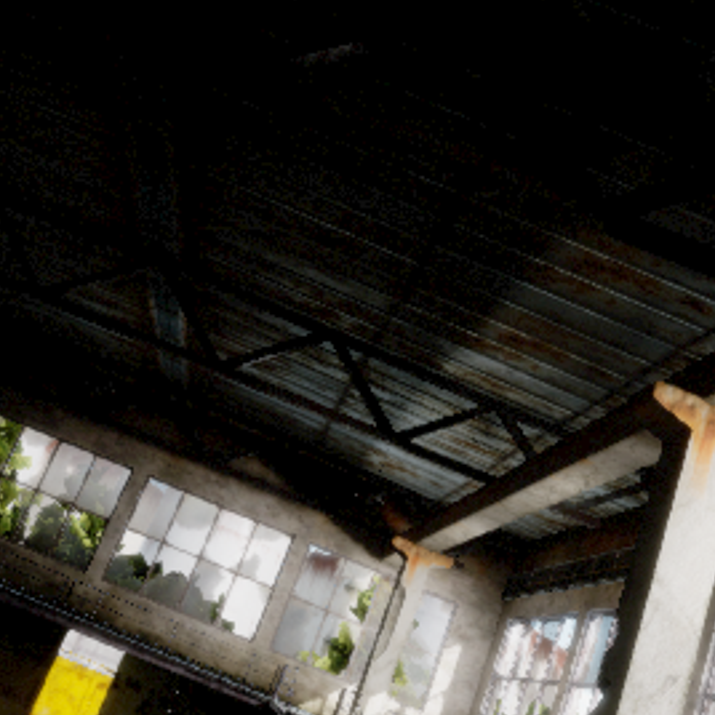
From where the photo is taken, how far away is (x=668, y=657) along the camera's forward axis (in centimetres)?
661

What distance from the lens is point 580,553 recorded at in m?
16.9

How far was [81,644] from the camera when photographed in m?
37.4

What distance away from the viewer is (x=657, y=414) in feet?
24.5

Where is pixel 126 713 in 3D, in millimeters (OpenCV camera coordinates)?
(-5473, 8420, 19111)

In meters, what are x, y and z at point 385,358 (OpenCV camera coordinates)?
(0.37, 0.07, 13.40)

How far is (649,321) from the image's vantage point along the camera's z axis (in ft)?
32.9

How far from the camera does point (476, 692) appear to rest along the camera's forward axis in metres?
19.2

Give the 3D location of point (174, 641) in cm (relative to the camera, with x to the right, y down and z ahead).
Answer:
(-413, 639, 1837)

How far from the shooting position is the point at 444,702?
19.0 metres

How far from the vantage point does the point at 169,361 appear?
18.3m

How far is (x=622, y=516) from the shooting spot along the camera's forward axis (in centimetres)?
1577

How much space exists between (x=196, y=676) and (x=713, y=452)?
1196 centimetres
